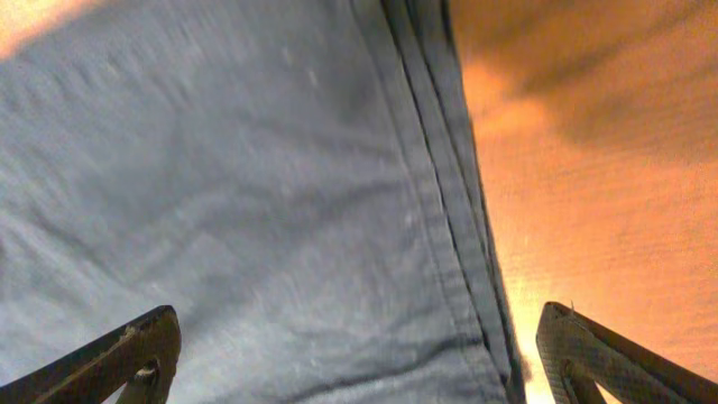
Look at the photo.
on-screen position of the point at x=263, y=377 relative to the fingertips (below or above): below
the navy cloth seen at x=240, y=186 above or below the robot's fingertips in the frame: above
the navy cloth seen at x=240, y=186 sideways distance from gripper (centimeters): left: 6
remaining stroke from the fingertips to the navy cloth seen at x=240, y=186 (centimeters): 11
